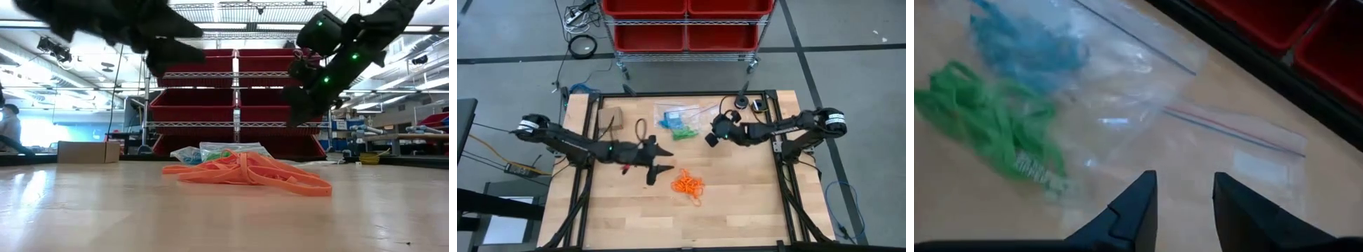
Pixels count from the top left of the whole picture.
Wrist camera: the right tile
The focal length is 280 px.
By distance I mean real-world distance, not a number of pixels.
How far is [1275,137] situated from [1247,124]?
0.089ft

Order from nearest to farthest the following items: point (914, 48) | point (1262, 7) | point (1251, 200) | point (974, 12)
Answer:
point (1251, 200), point (914, 48), point (974, 12), point (1262, 7)

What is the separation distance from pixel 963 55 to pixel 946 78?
0.204ft

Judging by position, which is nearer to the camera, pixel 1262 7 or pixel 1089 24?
pixel 1089 24

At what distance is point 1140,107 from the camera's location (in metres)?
0.25

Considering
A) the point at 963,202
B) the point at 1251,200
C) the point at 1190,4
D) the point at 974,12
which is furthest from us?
the point at 1190,4

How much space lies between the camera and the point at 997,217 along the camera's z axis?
0.589 feet

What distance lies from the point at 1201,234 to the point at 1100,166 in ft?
0.29

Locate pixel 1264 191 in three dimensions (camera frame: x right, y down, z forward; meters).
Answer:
(0.100, 0.052, 0.213)

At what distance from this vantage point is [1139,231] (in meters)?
0.07

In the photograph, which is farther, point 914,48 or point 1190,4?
point 1190,4

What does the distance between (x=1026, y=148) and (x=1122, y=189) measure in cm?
7.2

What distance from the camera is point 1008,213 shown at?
0.18 meters

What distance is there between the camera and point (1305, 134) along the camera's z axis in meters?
0.25

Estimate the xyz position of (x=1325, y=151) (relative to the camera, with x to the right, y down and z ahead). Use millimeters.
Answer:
(174, 23, 246)

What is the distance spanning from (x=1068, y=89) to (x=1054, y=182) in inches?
3.36

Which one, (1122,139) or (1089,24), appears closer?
(1122,139)

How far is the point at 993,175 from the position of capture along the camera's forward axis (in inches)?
7.66

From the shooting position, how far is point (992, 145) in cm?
18.7

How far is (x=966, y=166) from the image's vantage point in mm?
196

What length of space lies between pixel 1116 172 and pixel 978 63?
15.7 centimetres

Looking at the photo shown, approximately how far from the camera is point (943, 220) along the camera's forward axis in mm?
175

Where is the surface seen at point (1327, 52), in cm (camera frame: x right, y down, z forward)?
(68.0, -26.6, 96.9)
